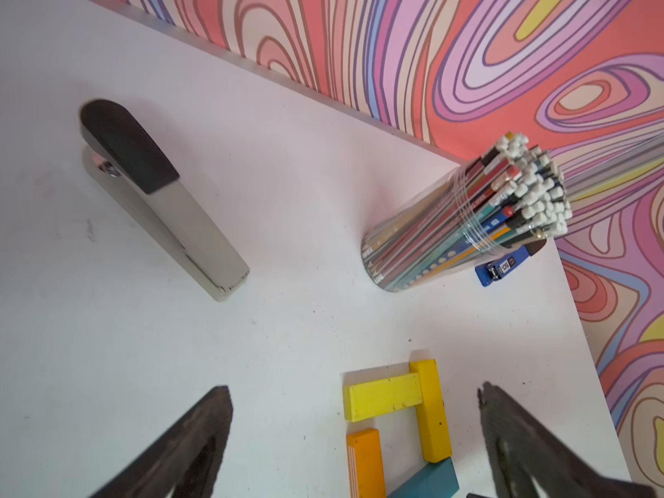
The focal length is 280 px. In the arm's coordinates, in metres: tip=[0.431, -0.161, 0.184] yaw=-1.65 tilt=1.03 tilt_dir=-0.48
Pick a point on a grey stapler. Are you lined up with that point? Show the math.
Grey stapler: pixel (134, 172)
Spot straight below the gripper: (239, 393)
Gap right in the image ≈ -0.099 m
Gap up in the image ≈ 0.124 m
Image right, in the arm's axes = (cos(yaw), sin(yaw)) = (cos(-1.65), sin(-1.65)) = (-0.079, -0.997)
Image up, in the arm's axes = (-sin(yaw), cos(yaw)) = (0.997, -0.079)
Move = gap right × image right + gap up × image up = -0.099 × (-0.079, -0.997) + 0.124 × (0.997, -0.079) = (0.131, 0.089) m
New position = tip + move = (0.431, -0.161) + (0.131, 0.089) = (0.562, -0.072) m
Length of the move = √(0.131² + 0.089²) = 0.158 m
Lined up (within 0.02 m)? 0.158 ≥ 0.02, so no
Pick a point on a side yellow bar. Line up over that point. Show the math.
Side yellow bar: pixel (375, 398)
Spot straight below the gripper: (239, 393)
Gap right in the image ≈ 0.121 m
Gap up in the image ≈ -0.005 m
Image right, in the arm's axes = (cos(yaw), sin(yaw)) = (cos(-1.65), sin(-1.65)) = (-0.079, -0.997)
Image up, in the arm's axes = (-sin(yaw), cos(yaw)) = (0.997, -0.079)
Move = gap right × image right + gap up × image up = 0.121 × (-0.079, -0.997) + (-0.005) × (0.997, -0.079) = (-0.015, -0.120) m
New position = tip + move = (0.431, -0.161) + (-0.015, -0.120) = (0.416, -0.281) m
Length of the move = √((-0.015)² + (-0.120)²) = 0.121 m
Already lined up (within 0.02 m)? 0.121 ≥ 0.02, so no
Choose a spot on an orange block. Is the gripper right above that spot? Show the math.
Orange block: pixel (364, 450)
Spot straight below the gripper: (239, 393)
Gap right in the image ≈ 0.109 m
Gap up in the image ≈ -0.044 m
Image right, in the arm's axes = (cos(yaw), sin(yaw)) = (cos(-1.65), sin(-1.65)) = (-0.079, -0.997)
Image up, in the arm's axes = (-sin(yaw), cos(yaw)) = (0.997, -0.079)
Move = gap right × image right + gap up × image up = 0.109 × (-0.079, -0.997) + (-0.044) × (0.997, -0.079) = (-0.052, -0.105) m
New position = tip + move = (0.431, -0.161) + (-0.052, -0.105) = (0.379, -0.266) m
Length of the move = √((-0.052)² + (-0.105)²) = 0.117 m
Lined up (within 0.02 m)? 0.117 ≥ 0.02, so no
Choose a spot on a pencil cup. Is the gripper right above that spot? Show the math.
Pencil cup: pixel (433, 239)
Spot straight below the gripper: (239, 393)
Gap right in the image ≈ 0.122 m
Gap up in the image ≈ 0.115 m
Image right, in the arm's axes = (cos(yaw), sin(yaw)) = (cos(-1.65), sin(-1.65)) = (-0.079, -0.997)
Image up, in the arm's axes = (-sin(yaw), cos(yaw)) = (0.997, -0.079)
Move = gap right × image right + gap up × image up = 0.122 × (-0.079, -0.997) + 0.115 × (0.997, -0.079) = (0.105, -0.131) m
New position = tip + move = (0.431, -0.161) + (0.105, -0.131) = (0.536, -0.292) m
Length of the move = √(0.105² + (-0.131)²) = 0.168 m
Lined up (within 0.02 m)? 0.168 ≥ 0.02, so no
